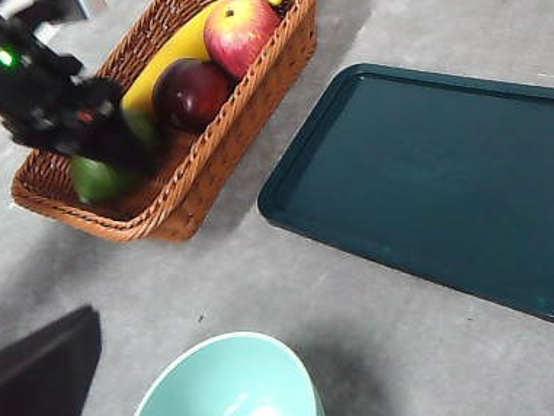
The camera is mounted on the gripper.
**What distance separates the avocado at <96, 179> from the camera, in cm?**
54.7 centimetres.

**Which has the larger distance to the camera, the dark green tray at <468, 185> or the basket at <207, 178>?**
The basket.

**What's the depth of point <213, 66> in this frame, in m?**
0.562 metres.

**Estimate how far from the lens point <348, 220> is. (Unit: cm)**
47.0 centimetres.

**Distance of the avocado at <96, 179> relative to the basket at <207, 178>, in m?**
0.093 metres.

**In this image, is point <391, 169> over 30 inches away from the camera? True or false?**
False.

